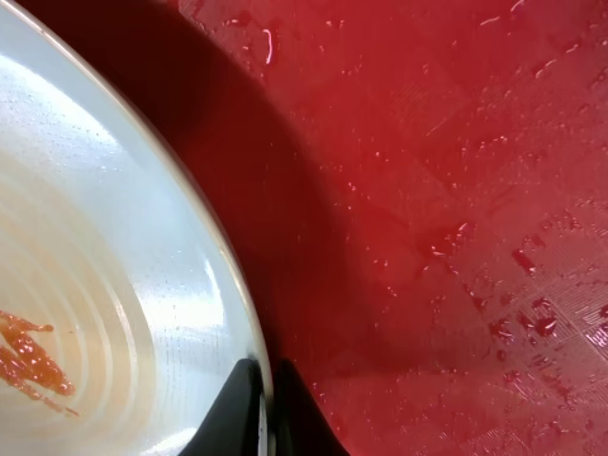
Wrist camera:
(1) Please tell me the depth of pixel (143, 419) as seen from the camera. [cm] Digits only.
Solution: 10.9
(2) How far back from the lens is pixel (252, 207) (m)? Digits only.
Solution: 0.085
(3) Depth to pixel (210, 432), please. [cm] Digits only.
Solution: 6.0
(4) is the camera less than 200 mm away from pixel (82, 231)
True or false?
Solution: true
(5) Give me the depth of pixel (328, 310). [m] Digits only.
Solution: 0.092
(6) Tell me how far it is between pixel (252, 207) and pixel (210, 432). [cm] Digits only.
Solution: 4.3
